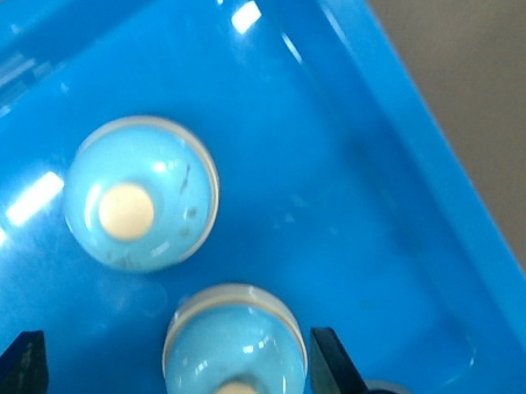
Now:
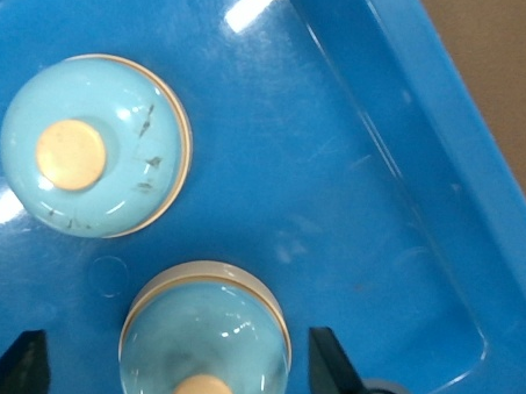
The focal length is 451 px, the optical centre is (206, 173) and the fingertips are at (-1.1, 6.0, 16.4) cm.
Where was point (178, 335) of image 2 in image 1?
[213, 351]
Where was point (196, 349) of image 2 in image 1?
[229, 361]
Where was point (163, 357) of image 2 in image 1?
[202, 368]
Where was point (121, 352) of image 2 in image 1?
[165, 364]
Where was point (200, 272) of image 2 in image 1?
[229, 296]
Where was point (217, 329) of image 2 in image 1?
[245, 344]
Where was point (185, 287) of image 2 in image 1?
[217, 310]
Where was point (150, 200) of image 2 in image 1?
[188, 241]
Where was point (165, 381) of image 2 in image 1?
[205, 388]
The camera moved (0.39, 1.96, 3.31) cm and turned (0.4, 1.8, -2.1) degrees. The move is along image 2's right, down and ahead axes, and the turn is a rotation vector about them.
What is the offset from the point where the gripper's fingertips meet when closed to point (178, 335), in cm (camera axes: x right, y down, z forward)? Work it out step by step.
Same point in image 1: (213, 351)
Lens distortion: small
Without the rotation = (213, 351) rotated by (-0.4, -1.8, 2.1) degrees = (192, 355)
Shift in y = 355 - 335 = 20 px
Pixels from centre = 355 - 173 = 182 px
Depth = (focal length × move down - pixels from centre × move ahead) / shift = (451 × 1.96 - 182 × 3.31) / 20 = (883.96 - 602.42) / 20 = 281.54 / 20 = 14.1 cm
Right of the camera = (x - centre x) × depth / focal length = (178 - 206) × 14.1 / 451 = -0.9 cm
Down from the camera = (y - centre y) × depth / focal length = (335 - 173) × 14.1 / 451 = 5.1 cm
Offset = (right, down, depth) - fingertips = (-0.9, 5.1, 14.1) - (-1.1, 6.0, 16.4) = (0.2, -0.9, -2.3) cm
Between the fingers? maybe
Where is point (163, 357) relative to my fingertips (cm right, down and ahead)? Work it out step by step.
Same point in image 1: (202, 368)
Lens distortion: small
Without the rotation = (202, 368) rotated by (-0.4, -1.8, 2.1) degrees = (181, 371)
Shift in x = 181 - 163 = 18 px
Pixels from centre = 181 - 206 = -25 px
Depth = (focal length × move right - pixels from centre × move ahead) / shift = (451 × 0.39 - (-25) × 3.31) / 18 = (175.89 - (-82.75)) / 18 = 258.64 / 18 = 14.4 cm
Right of the camera = (x - centre x) × depth / focal length = (163 - 206) × 14.4 / 451 = -1.4 cm
Down from the camera = (y - centre y) × depth / focal length = (357 - 173) × 14.4 / 451 = 5.9 cm
Offset = (right, down, depth) - fingertips = (-1.4, 5.9, 14.4) - (-1.1, 6.0, 16.4) = (-0.3, -0.1, -2.0) cm
Between the fingers? yes
